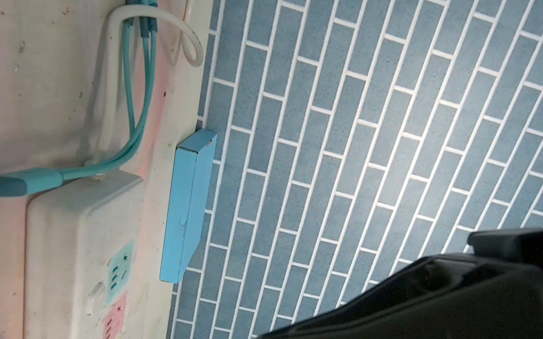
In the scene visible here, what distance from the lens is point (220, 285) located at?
1.994 ft

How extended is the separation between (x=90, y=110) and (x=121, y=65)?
44 mm

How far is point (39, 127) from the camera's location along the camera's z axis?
161 millimetres

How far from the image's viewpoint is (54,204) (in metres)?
0.164

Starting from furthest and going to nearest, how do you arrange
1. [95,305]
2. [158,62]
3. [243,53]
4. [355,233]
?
[355,233] → [243,53] → [158,62] → [95,305]

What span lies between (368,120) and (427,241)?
255 millimetres

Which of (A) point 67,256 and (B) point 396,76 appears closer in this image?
(A) point 67,256

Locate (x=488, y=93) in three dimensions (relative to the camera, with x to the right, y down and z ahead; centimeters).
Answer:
(35.9, -11.5, 49.8)

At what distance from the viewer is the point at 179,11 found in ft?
1.063

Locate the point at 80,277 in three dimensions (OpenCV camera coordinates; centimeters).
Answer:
(-10.5, 5.6, 16.9)

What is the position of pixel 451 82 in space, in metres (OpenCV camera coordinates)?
(0.295, -0.130, 0.495)

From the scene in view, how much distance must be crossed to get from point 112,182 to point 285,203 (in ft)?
1.250

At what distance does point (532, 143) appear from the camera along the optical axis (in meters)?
0.517

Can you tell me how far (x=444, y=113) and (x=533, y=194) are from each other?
0.772 ft

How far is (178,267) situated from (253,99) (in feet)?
0.906

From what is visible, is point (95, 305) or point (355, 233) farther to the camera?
point (355, 233)

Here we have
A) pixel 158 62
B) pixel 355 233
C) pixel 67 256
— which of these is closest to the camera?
pixel 67 256

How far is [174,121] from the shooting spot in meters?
0.388

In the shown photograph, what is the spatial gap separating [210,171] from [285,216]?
15.8cm

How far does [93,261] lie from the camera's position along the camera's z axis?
179 mm

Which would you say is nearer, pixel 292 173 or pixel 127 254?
pixel 127 254

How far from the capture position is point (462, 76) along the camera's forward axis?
492 millimetres

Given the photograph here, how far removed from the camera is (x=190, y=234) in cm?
48.3
